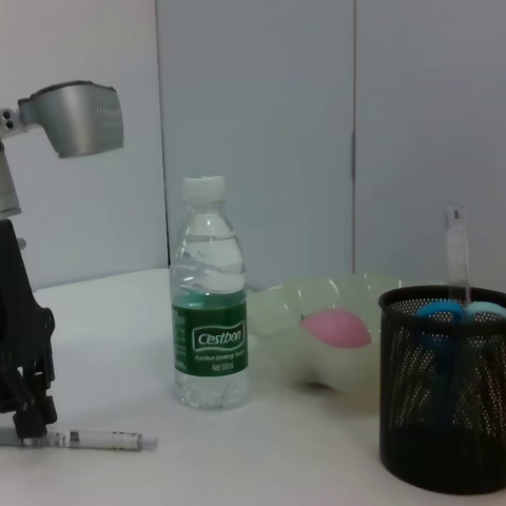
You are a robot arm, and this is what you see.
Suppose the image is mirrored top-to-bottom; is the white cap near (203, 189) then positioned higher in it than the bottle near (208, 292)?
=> No
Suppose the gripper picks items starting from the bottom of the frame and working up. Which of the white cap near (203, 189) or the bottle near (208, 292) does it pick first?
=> The bottle
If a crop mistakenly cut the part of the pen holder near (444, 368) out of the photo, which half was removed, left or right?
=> Right
